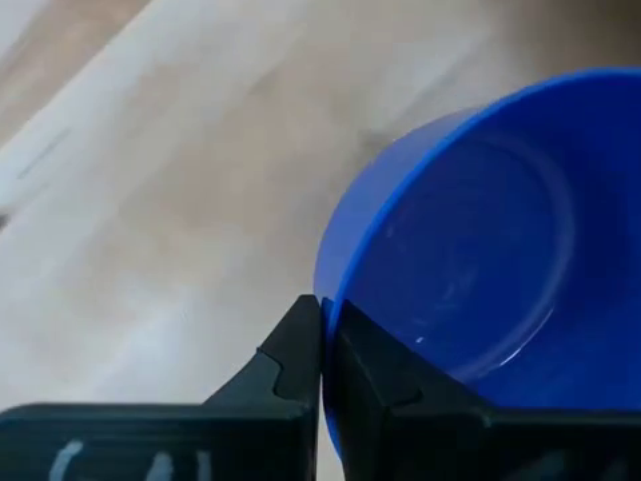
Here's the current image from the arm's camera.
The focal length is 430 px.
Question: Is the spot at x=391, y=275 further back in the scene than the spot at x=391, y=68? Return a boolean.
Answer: False

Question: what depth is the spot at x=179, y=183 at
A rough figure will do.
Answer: 17 cm.

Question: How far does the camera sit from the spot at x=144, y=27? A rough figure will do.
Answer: 16 cm.

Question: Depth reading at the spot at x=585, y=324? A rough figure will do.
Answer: 15 cm.

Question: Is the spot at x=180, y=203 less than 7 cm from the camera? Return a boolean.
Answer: False

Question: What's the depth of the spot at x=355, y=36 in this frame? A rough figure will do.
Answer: 17 cm.

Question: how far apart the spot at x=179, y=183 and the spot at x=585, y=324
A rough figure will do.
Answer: 16 cm.

